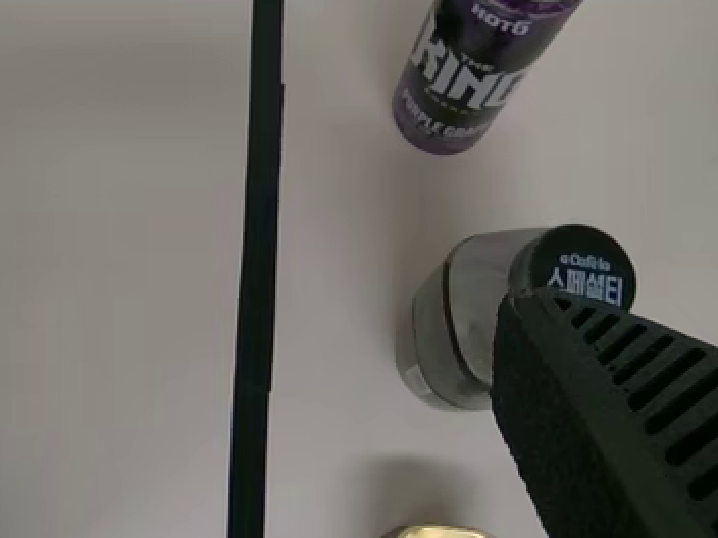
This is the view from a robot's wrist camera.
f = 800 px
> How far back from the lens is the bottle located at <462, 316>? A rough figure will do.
The depth is 0.32 metres.
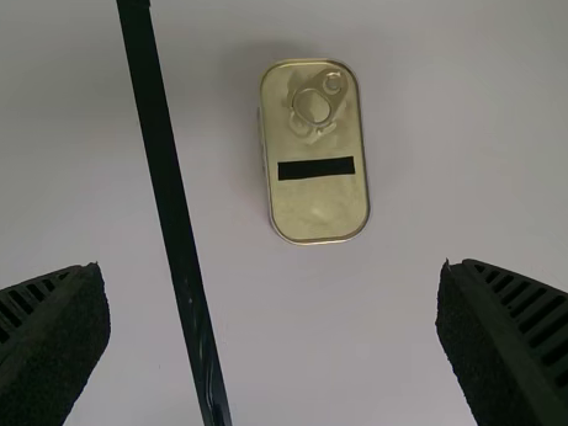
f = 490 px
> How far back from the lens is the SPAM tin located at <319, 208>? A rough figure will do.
The depth is 0.27 metres.
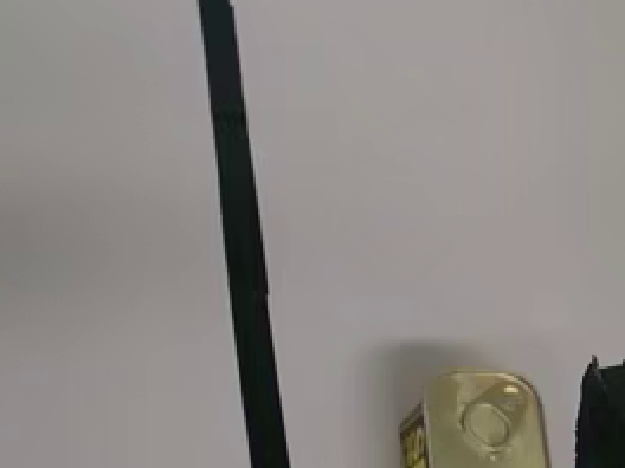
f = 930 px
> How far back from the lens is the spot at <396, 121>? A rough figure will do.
The depth is 0.52 metres.
